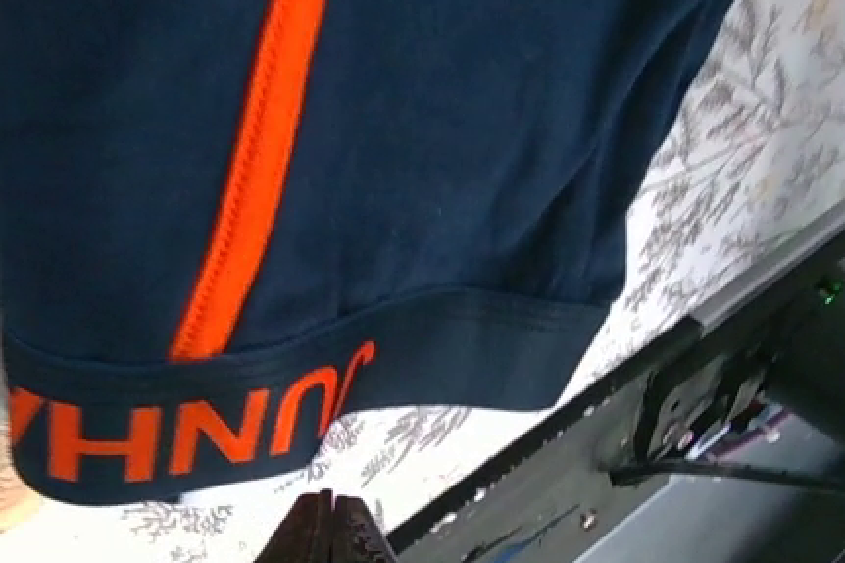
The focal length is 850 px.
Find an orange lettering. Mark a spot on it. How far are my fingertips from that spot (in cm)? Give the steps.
Where the fingertips would meet: at (329, 511), depth ≈ 14.9 cm
Orange lettering: at (69, 446), depth ≈ 13.7 cm
Forward = object depth - fingertip depth = 13.7 - 14.9 = -1.2 cm
Right of the fingertips ≈ -4.2 cm
Down from the fingertips ≈ -1.2 cm
Straight-line distance = sqrt(forward^2 + right^2 + down^2) = sqrt((-1.2)^2 + (-4.2)^2 + (-1.2)^2) = 4.5 cm
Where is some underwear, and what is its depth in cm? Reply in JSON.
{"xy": [334, 120], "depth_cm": 14.0}
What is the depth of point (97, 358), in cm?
13.0
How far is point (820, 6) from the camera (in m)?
0.254
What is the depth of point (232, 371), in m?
0.142
